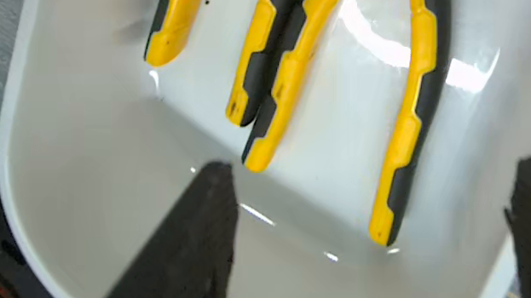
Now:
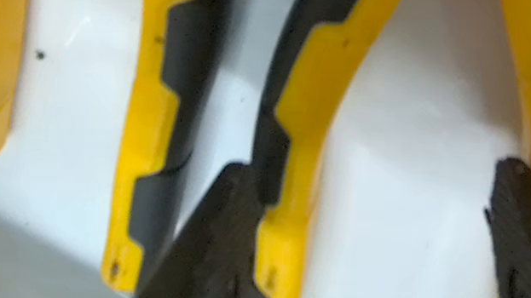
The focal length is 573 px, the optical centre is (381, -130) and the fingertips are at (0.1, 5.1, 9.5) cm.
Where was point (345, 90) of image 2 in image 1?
[337, 0]
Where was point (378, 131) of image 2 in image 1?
[349, 45]
